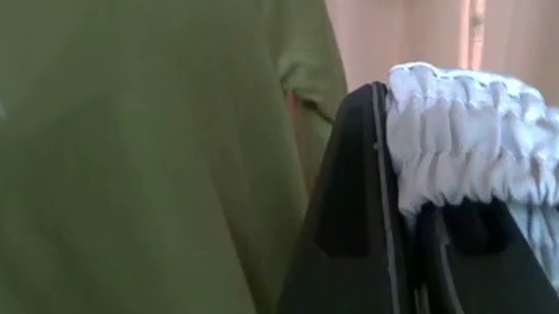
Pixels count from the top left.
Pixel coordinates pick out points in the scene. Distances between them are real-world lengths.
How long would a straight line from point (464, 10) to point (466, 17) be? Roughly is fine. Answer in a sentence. Between point (464, 10) and point (466, 17), the distance is 0.01 meters.
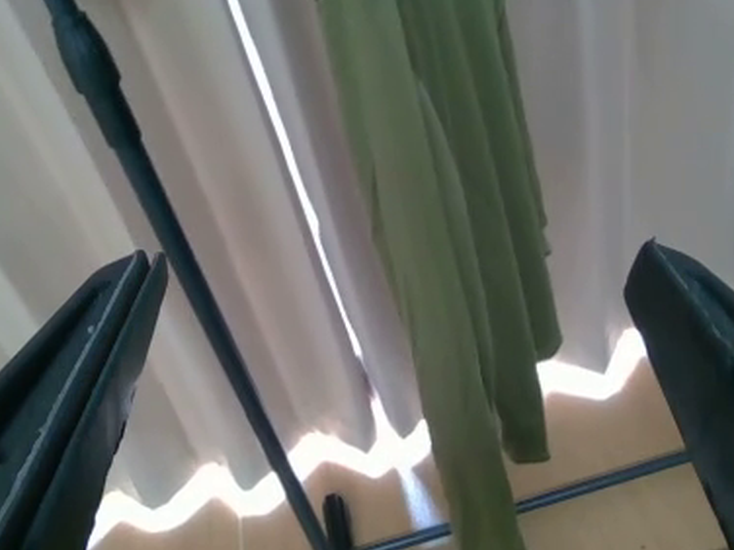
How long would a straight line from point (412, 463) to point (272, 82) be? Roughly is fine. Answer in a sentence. Between point (412, 463) and point (272, 82), the distance is 0.69 meters.
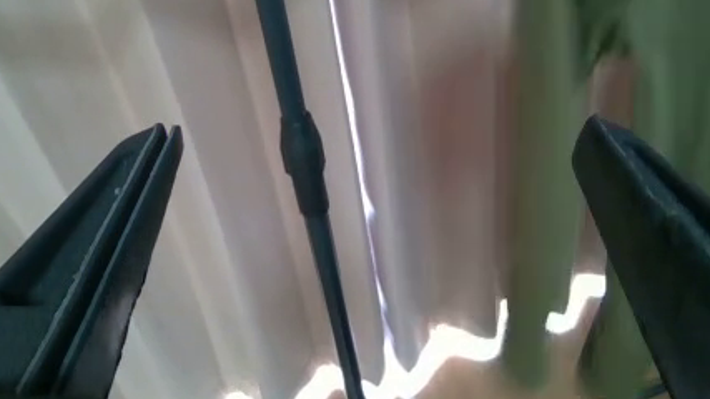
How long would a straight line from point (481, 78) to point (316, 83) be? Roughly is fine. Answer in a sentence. Between point (481, 78) and point (316, 83), the distance is 0.24 meters.
